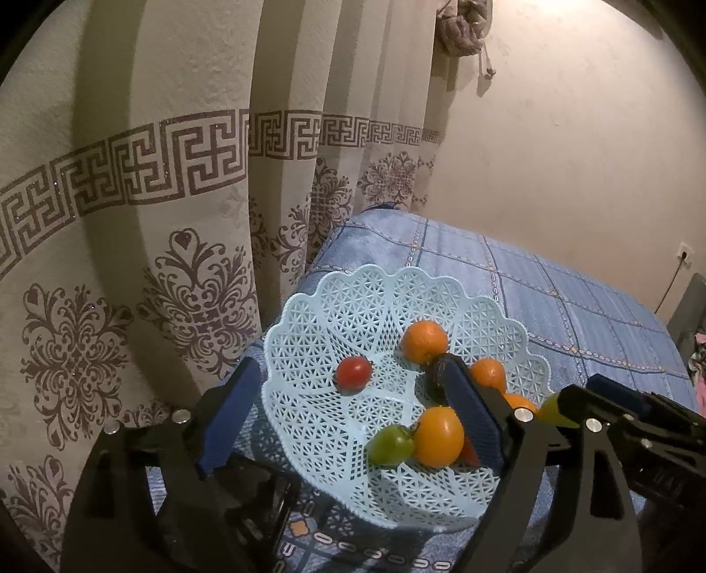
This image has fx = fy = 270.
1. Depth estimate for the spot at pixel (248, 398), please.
around 3.8 in
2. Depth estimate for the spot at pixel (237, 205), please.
around 6.5 in
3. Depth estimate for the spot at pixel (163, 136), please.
around 4.2 in
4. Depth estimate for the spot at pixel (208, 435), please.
around 2.6 in
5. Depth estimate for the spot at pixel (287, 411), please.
around 5.7 in
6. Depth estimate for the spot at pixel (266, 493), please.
around 5.0 in
